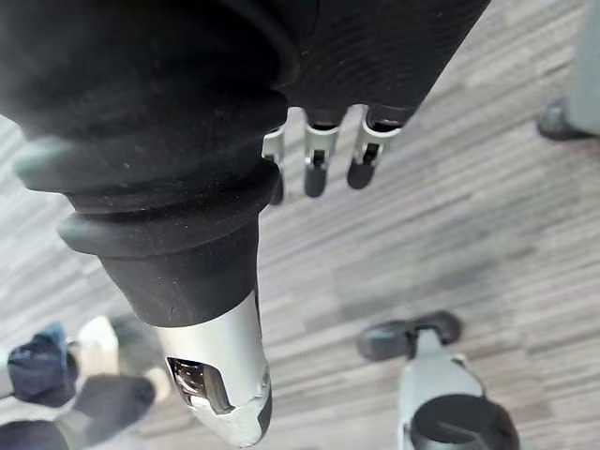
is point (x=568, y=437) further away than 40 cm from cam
Yes
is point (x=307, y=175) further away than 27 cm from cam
No
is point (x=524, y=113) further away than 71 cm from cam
No
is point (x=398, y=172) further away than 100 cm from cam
No
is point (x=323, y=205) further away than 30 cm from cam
Yes
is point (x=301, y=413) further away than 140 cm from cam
No
